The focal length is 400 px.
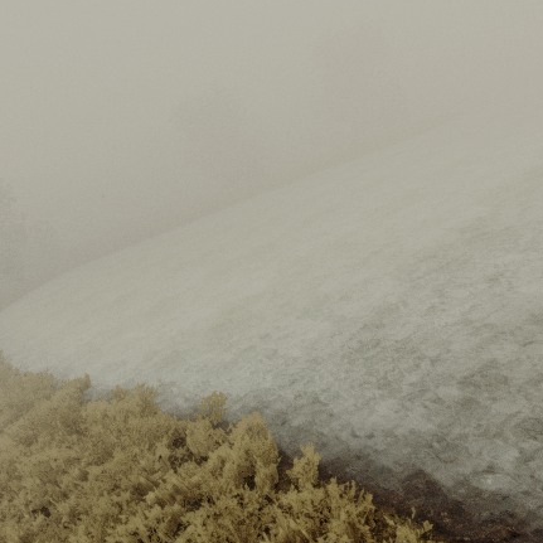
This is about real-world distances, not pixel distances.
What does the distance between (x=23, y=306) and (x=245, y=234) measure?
1812cm

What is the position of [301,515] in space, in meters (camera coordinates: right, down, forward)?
(0.33, 2.54, 4.35)

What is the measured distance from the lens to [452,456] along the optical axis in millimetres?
4541

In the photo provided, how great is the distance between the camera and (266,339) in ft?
31.5

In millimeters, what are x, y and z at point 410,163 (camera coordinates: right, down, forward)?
(10176, -7942, 28345)

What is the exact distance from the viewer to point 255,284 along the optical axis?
1466 cm

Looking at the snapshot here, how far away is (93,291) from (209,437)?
961 inches

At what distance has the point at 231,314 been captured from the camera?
12465mm

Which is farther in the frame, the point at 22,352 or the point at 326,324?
the point at 22,352

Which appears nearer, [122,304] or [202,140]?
[122,304]

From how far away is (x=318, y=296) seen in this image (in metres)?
10.9

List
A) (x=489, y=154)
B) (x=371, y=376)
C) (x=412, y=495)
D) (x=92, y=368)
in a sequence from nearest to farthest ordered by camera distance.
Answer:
(x=412, y=495)
(x=371, y=376)
(x=92, y=368)
(x=489, y=154)

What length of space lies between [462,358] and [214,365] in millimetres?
5412

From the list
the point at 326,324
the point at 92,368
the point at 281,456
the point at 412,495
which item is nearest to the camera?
the point at 412,495

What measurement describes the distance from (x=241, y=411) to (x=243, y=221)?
2634 cm

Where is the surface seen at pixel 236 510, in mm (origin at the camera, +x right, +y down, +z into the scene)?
(-341, 2434, 4314)

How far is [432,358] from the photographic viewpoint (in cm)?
633

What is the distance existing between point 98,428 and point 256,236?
1859cm

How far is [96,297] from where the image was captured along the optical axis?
25405 mm

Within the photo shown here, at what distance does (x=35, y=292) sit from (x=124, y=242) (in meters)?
11.6

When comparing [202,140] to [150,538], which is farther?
[202,140]

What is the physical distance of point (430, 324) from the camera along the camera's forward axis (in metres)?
7.27
